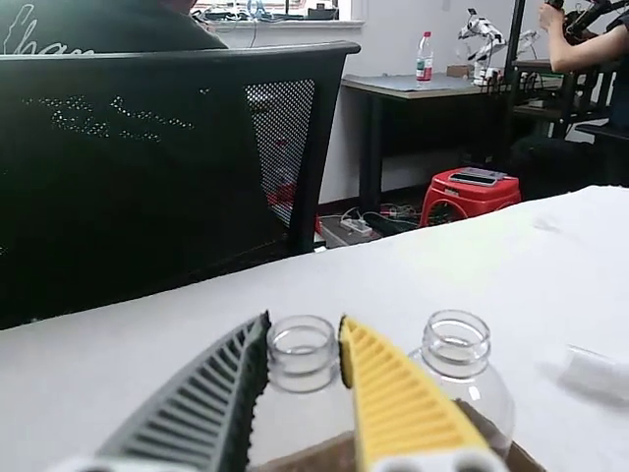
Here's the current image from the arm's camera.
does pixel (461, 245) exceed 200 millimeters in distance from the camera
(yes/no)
yes
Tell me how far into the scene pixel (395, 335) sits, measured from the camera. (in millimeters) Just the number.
329
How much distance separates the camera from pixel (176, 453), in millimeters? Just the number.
81
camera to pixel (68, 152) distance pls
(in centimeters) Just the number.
44.3
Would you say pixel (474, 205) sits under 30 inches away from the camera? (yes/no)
no
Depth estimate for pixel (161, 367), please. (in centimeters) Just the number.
30.6
